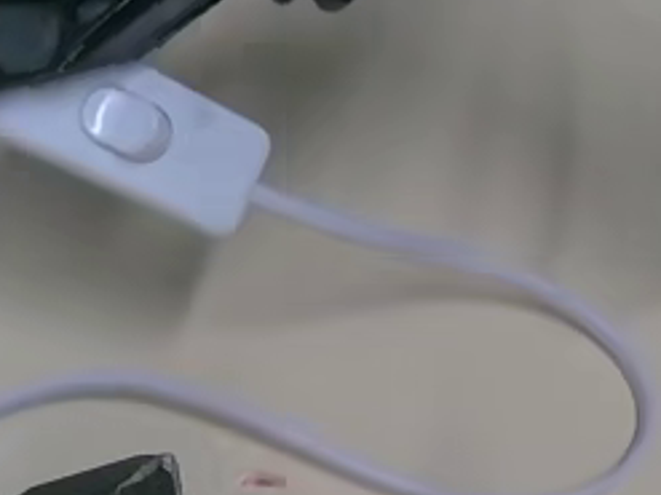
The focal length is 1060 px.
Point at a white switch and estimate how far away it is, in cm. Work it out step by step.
Position in the image: (124, 143)
Edge pixels: (83, 102), (167, 144)
Apparent span = √((167 − 83)² + (144 − 102)²) = 94 px
Actual span ≈ 1.8 cm
Depth = focal length × actual span / apparent span = 1060 × 1.8 / 94 = 20.3 cm
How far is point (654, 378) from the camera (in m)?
0.285
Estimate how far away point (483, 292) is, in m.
0.287
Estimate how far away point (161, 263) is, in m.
0.255
